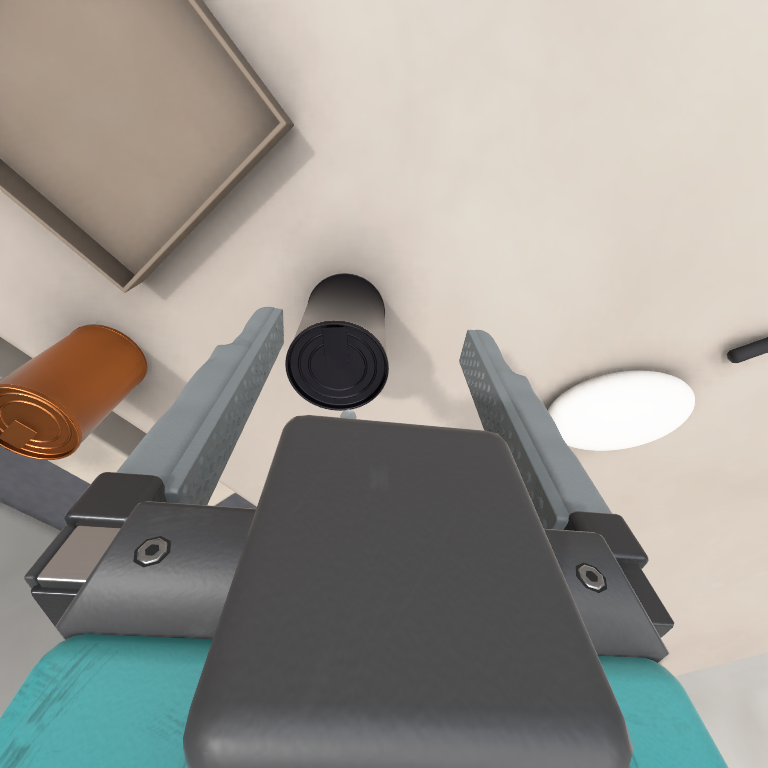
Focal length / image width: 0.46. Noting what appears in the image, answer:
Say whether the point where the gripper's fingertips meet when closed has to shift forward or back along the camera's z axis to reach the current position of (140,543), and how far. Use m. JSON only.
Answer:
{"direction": "back", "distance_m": 0.112}

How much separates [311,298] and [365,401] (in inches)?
3.47

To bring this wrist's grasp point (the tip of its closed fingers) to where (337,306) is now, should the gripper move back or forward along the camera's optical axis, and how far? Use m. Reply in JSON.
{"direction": "forward", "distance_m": 0.059}

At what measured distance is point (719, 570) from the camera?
20.62 inches

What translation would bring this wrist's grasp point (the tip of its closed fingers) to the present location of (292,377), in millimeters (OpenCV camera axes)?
(-52, 18, 60)

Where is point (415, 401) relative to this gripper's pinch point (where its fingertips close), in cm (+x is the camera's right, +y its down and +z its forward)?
(3.4, 3.8, 18.1)

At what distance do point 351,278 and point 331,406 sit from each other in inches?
3.89

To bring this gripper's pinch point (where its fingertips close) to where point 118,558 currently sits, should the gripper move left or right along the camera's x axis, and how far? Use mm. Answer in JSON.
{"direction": "left", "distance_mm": 34}

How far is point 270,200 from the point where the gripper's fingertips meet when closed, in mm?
152

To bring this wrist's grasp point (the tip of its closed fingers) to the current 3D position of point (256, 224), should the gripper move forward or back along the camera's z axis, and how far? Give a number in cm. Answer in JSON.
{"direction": "forward", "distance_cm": 9.2}

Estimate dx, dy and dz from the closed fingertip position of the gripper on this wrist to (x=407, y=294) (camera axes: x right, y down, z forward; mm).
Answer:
(22, -48, 123)

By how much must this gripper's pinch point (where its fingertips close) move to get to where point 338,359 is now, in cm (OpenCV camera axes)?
(-2.3, 0.7, 5.3)

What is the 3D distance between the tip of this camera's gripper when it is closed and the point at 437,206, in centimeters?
14.0

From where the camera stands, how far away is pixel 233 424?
0.106 meters

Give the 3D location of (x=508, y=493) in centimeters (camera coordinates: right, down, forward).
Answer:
(1.4, 1.3, 4.3)

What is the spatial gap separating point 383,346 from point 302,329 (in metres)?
0.048

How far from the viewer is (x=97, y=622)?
4.6 centimetres

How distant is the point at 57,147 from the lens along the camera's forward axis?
0.751 feet

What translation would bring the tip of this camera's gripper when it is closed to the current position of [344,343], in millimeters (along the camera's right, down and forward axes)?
(-19, -2, 47)

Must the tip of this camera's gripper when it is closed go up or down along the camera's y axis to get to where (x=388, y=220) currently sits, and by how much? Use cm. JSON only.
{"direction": "up", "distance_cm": 9.3}
